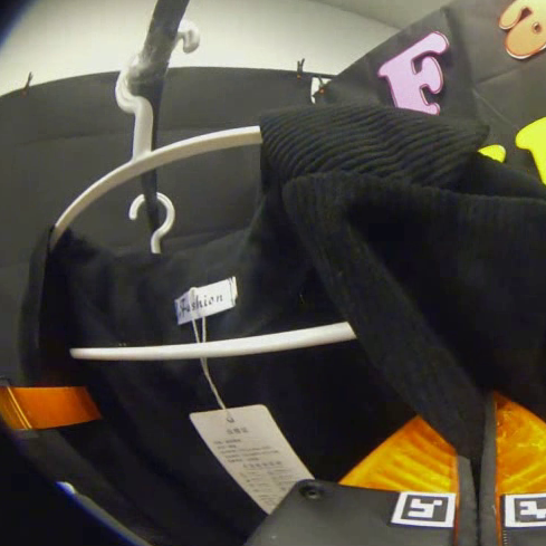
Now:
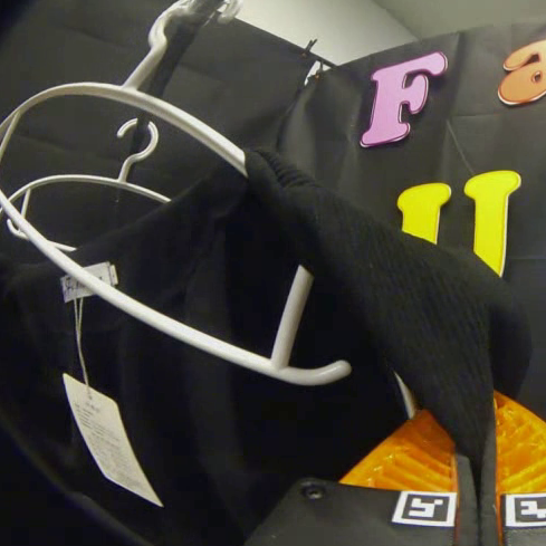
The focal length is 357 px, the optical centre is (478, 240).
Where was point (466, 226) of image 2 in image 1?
[531, 174]
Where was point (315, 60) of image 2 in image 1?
[312, 78]
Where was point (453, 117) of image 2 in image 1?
[476, 85]
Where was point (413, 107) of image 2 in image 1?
[434, 88]
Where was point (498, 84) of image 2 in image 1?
[503, 43]
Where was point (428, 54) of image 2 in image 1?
[424, 37]
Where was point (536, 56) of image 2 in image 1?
[526, 9]
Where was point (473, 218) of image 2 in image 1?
[535, 165]
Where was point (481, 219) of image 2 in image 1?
[543, 164]
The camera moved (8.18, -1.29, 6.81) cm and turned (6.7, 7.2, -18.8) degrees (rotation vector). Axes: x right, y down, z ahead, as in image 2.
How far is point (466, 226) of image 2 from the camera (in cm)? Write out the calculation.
Same point in image 1: (531, 174)
Lens distortion: too large to triangulate
Depth ≈ 72.7 cm
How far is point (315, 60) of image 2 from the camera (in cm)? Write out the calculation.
Same point in image 1: (312, 78)
Lens distortion: too large to triangulate
Depth ≈ 116.6 cm
